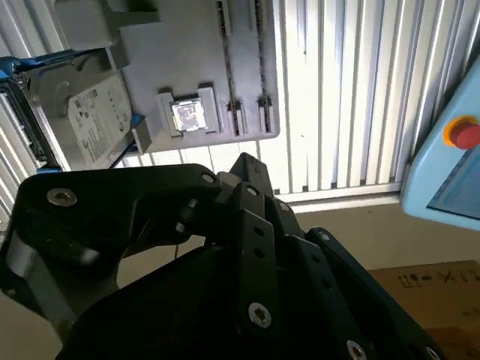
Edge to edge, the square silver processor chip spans 3.5 cm.
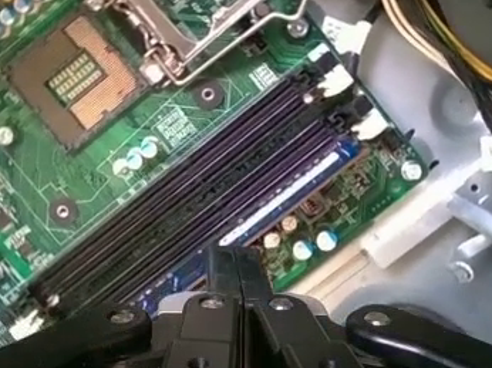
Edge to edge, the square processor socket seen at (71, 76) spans 4.0 cm.
